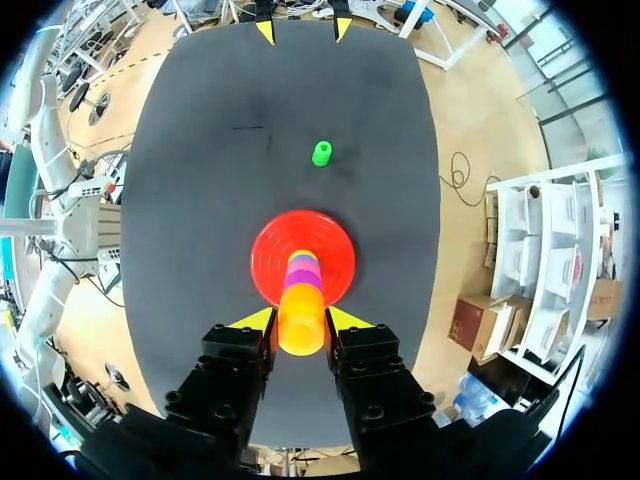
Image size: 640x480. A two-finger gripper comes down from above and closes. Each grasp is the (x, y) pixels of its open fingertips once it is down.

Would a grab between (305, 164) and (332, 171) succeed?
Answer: No

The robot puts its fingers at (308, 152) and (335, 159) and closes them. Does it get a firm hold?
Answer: Yes

